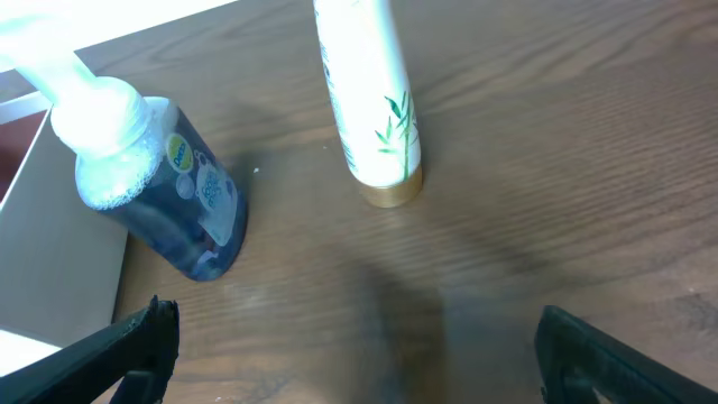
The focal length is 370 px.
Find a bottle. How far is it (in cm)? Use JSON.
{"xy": [365, 72], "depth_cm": 17.2}
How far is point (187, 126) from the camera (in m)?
0.22
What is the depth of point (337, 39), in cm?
16.4
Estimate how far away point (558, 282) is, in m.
0.20
